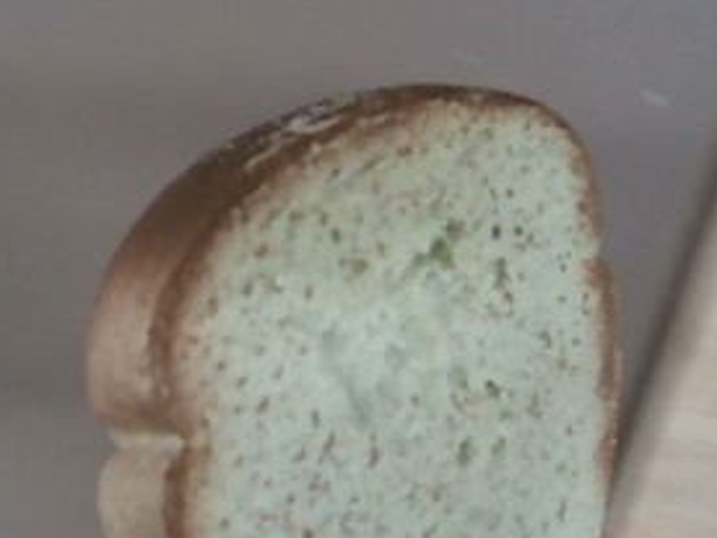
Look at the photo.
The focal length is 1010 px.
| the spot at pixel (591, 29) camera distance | 0.378 metres |
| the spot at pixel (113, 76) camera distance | 0.345 metres |
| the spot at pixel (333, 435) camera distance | 0.161 metres |
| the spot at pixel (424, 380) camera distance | 0.169 metres |
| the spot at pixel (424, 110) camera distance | 0.166 metres |
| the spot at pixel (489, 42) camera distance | 0.371 metres |
